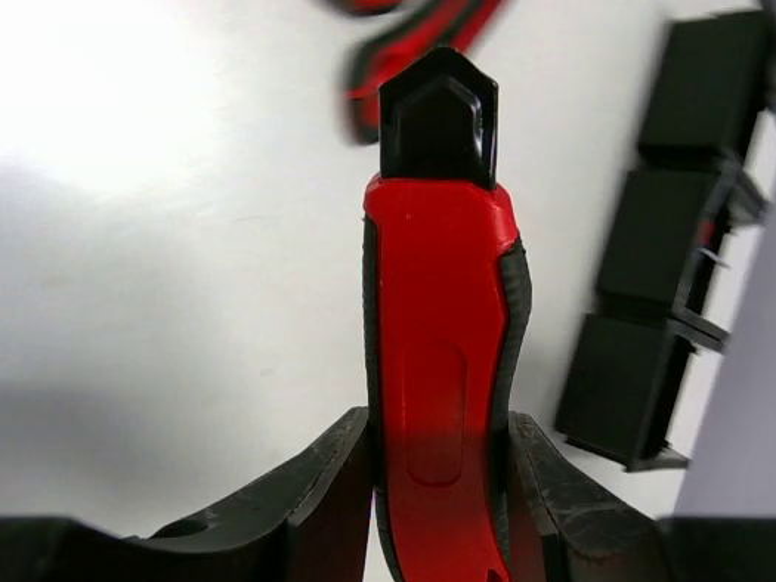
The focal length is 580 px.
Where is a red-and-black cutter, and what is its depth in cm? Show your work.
Pixel: (448, 288)
Endpoints: (365, 337), (522, 337)
Size in the image = 522 - 365 = 157 px
True size: about 3.1 cm
Depth = focal length * true size / size in the image = 580 * 3.1 / 157 = 11.5 cm
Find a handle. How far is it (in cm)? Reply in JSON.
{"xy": [441, 22], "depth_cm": 27.9}
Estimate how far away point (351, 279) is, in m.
0.30
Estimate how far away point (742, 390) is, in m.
0.83
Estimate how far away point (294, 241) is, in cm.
27.1
